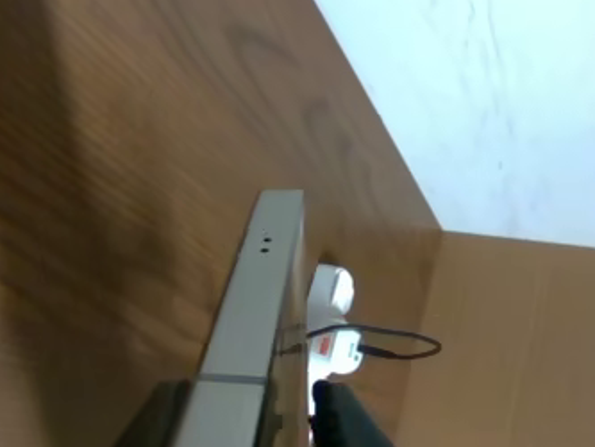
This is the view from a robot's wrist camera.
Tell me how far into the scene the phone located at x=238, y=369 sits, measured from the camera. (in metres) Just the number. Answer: 0.090
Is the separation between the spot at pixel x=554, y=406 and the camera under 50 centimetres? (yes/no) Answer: no
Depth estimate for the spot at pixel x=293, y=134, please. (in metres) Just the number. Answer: 0.553
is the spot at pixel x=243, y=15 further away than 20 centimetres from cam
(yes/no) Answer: yes
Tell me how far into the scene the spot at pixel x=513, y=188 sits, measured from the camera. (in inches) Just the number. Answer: 32.7
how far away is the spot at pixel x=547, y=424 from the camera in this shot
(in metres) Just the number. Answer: 0.865
